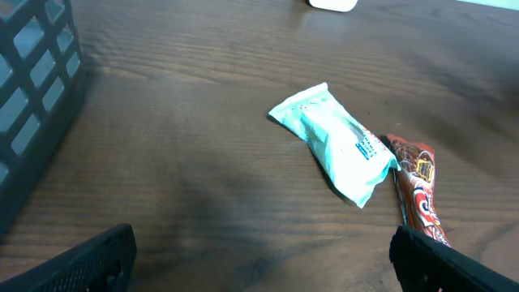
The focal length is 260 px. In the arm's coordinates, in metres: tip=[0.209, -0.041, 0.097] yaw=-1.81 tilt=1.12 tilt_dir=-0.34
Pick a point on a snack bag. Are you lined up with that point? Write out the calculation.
Snack bag: at (415, 153)
Going straight down, the gripper lands at: (227, 289)
Error right in the picture ≈ 0.169 m
Error up in the picture ≈ 0.119 m
Picture right, in the arm's axes = (cos(yaw), sin(yaw)) = (cos(-1.81), sin(-1.81)) = (-0.237, -0.972)
Picture up, in the arm's axes = (-sin(yaw), cos(yaw)) = (0.972, -0.237)
Move = error right × picture right + error up × picture up = 0.169 × (-0.237, -0.972) + 0.119 × (0.972, -0.237) = (0.076, -0.192) m
New position = tip + move = (0.209, -0.041) + (0.076, -0.192) = (0.285, -0.233) m
Distance to move = √(0.076² + (-0.192)²) = 0.206 m
Lined up (within 0.02 m)? 0.206 ≥ 0.02, so no
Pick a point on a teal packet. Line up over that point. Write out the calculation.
Teal packet: at (358, 159)
Going straight down, the gripper lands at: (227, 289)
Error right in the picture ≈ 0.101 m
Error up in the picture ≈ 0.100 m
Picture right, in the arm's axes = (cos(yaw), sin(yaw)) = (cos(-1.81), sin(-1.81)) = (-0.237, -0.972)
Picture up, in the arm's axes = (-sin(yaw), cos(yaw)) = (0.972, -0.237)
Move = error right × picture right + error up × picture up = 0.101 × (-0.237, -0.972) + 0.100 × (0.972, -0.237) = (0.073, -0.122) m
New position = tip + move = (0.209, -0.041) + (0.073, -0.122) = (0.282, -0.163) m
Distance to move = √(0.073² + (-0.122)²) = 0.142 m
Already lined up (within 0.02 m)? 0.142 ≥ 0.02, so no
